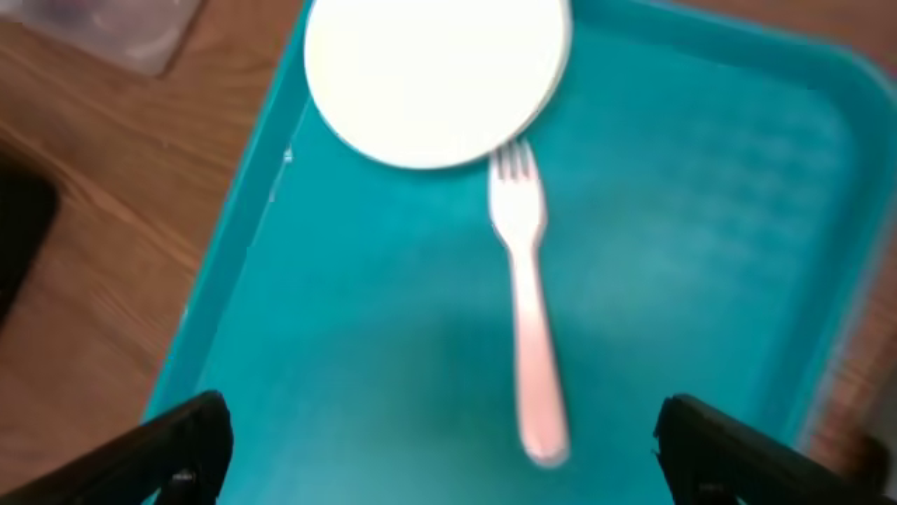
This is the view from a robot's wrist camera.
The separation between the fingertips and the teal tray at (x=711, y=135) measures 206mm.
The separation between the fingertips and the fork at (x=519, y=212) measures 150mm.
